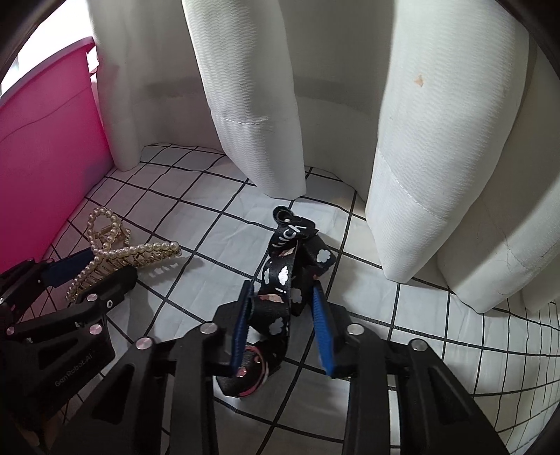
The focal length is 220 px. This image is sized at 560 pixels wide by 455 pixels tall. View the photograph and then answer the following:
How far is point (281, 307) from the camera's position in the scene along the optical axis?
9.8 centimetres

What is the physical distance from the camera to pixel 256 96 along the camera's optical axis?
0.331 feet

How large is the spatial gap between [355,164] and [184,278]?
15.7 centimetres

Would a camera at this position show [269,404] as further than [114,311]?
No

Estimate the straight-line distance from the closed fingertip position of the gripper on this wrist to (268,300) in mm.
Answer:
31

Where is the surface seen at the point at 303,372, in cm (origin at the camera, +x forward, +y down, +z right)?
(10.1, 7.3, 1.3)

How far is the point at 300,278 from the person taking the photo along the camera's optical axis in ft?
0.365

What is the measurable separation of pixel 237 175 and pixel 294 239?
0.105 meters

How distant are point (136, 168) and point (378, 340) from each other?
0.281 metres

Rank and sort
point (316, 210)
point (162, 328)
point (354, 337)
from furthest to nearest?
point (316, 210) > point (162, 328) > point (354, 337)

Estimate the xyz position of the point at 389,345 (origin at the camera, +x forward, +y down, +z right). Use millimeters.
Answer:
(70, 42, 43)

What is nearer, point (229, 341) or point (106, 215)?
point (229, 341)

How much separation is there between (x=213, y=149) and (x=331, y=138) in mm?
130

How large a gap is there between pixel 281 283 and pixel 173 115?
0.232 m

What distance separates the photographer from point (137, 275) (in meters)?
0.128

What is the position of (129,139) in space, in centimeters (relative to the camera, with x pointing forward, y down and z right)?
(18.6, -11.5, -17.4)

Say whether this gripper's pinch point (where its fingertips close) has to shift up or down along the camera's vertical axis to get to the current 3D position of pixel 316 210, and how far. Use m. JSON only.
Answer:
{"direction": "up", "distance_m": 0.058}

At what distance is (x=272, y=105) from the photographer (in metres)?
0.106

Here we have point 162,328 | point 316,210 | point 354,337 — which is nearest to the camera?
point 354,337

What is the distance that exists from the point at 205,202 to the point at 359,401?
0.169 meters

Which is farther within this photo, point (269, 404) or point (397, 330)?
point (397, 330)

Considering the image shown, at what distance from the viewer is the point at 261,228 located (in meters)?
0.154

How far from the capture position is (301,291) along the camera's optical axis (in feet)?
0.364

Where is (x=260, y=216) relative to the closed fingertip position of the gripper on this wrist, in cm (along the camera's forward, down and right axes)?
(3.1, -5.3, -1.5)

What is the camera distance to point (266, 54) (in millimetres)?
80

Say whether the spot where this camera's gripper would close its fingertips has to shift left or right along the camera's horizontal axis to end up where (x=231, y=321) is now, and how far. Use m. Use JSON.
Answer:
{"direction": "left", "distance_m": 0.021}

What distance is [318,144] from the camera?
0.175 metres
